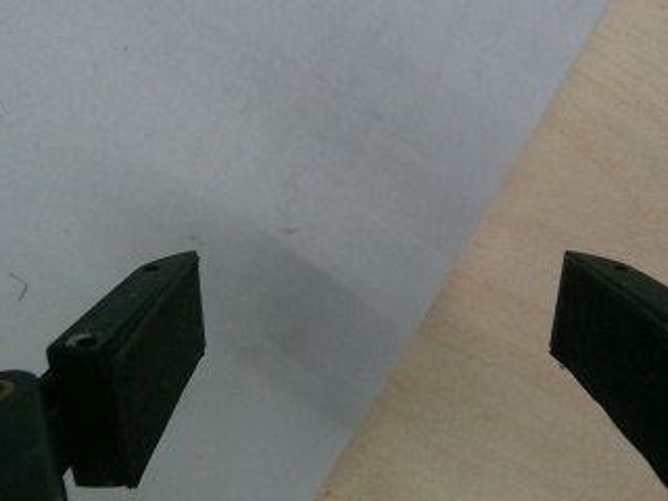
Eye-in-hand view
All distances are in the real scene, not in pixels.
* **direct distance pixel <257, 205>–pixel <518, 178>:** 8.4 centimetres
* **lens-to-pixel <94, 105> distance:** 13.4 centimetres
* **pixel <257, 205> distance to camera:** 13.1 centimetres
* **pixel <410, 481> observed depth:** 14.7 centimetres
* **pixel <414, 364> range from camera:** 14.7 centimetres
